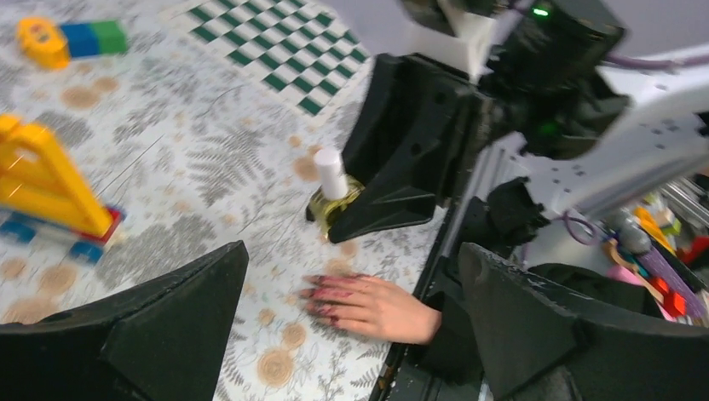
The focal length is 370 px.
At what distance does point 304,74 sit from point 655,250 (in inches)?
32.69

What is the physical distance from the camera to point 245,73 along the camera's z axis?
631 mm

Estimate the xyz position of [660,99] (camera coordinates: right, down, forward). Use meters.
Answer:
(0.269, -0.089, 0.319)

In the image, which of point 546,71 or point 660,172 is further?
point 660,172

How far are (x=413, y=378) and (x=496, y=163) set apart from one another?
0.523 metres

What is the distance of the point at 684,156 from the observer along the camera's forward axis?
1.387 feet

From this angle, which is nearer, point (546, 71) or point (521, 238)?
point (546, 71)

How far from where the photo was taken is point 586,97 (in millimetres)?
291

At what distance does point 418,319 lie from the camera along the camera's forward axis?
460 mm

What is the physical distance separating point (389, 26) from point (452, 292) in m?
0.574

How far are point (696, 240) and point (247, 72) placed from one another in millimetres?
1078

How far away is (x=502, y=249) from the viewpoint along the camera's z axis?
62.0 cm

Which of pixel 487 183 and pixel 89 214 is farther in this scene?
pixel 487 183

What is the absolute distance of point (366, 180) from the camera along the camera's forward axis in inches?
10.61

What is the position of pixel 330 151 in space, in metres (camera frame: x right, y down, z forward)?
(-0.014, -0.028, 0.214)

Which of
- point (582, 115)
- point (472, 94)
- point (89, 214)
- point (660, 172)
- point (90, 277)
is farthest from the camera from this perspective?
point (660, 172)

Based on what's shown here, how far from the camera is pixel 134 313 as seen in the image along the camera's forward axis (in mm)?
76

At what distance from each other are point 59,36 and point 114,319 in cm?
58.4

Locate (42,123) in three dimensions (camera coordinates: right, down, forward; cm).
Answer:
(-37.8, -9.3, 44.0)

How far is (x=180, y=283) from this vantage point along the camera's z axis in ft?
0.317

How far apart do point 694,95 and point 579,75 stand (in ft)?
0.552

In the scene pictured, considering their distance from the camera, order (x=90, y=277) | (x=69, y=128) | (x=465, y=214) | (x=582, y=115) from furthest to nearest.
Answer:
(x=465, y=214) > (x=69, y=128) > (x=90, y=277) > (x=582, y=115)

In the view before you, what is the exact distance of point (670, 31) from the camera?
1.966 ft
